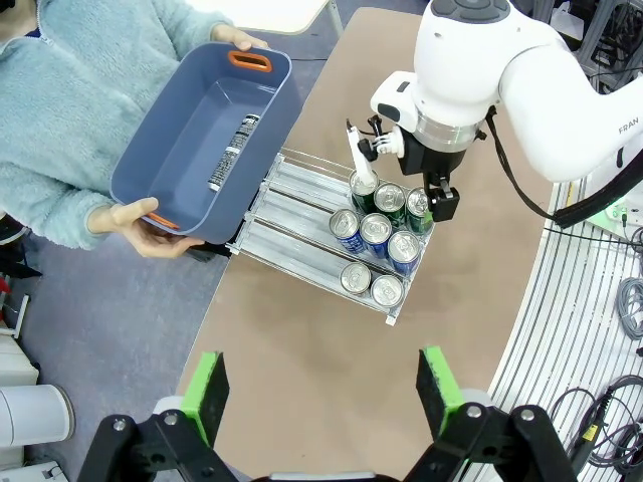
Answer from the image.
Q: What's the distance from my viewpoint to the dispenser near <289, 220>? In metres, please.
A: approximately 0.758 metres
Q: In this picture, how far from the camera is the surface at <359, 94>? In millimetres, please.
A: approximately 796 millimetres
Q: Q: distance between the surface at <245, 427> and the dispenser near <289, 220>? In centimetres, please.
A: approximately 45.2 centimetres
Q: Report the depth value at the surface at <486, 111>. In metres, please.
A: approximately 0.342 metres
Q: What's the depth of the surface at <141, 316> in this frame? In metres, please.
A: approximately 1.821 metres
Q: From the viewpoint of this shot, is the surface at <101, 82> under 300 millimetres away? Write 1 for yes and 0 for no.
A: 0
